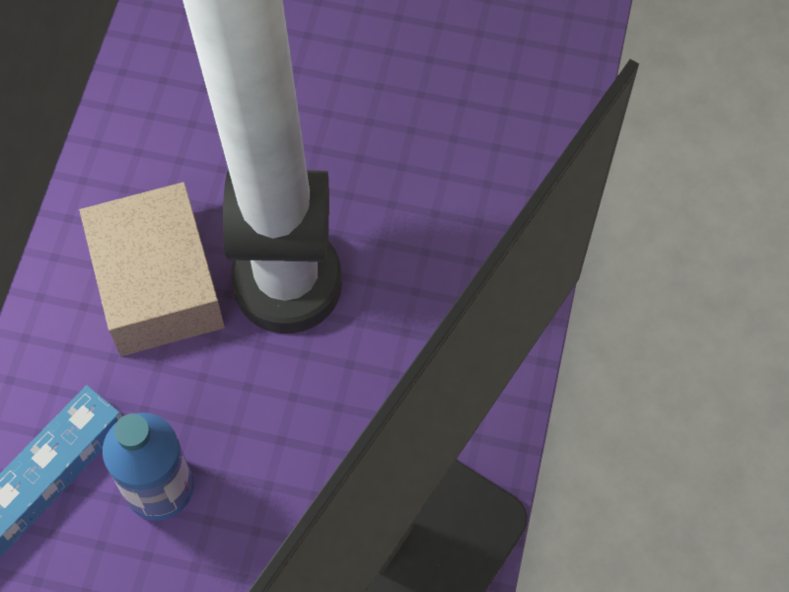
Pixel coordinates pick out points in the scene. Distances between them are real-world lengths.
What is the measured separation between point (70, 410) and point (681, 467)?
1.187 m

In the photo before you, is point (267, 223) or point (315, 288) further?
point (315, 288)

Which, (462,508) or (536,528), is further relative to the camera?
(536,528)

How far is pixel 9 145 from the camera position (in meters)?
2.207

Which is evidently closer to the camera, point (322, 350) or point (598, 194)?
point (598, 194)

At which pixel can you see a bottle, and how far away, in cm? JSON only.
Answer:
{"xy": [148, 466], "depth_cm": 130.2}

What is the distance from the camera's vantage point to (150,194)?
1.487 meters

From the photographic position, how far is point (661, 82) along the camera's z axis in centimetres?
260.8

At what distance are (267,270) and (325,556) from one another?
449 mm

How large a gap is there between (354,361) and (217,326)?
0.478 feet

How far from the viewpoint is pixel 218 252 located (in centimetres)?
153.8

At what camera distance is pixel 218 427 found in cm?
145.7

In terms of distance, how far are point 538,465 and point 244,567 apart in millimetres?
307

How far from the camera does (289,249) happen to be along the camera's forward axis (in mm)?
1352

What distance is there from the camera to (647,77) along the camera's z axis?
102.86 inches

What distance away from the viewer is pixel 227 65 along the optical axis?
1020 millimetres

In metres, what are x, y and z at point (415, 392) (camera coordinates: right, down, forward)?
(0.015, 0.066, 0.995)

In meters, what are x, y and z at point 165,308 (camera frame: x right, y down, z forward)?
(-0.227, 0.012, 1.434)
